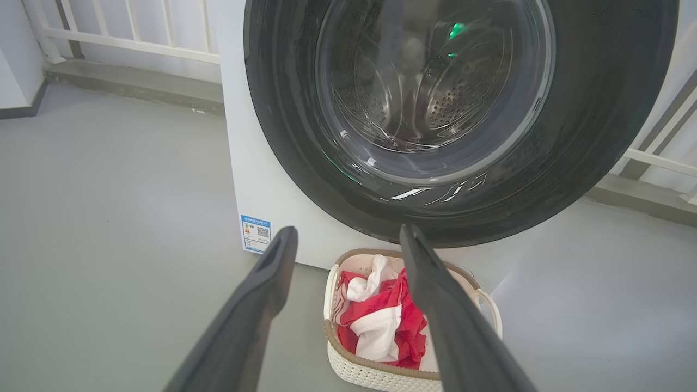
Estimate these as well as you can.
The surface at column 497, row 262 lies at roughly 52.1 centimeters from the camera.
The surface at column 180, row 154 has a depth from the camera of 95.7 centimeters.
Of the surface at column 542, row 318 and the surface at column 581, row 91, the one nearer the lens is the surface at column 581, row 91.
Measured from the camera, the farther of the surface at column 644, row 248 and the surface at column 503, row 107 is the surface at column 644, row 248.
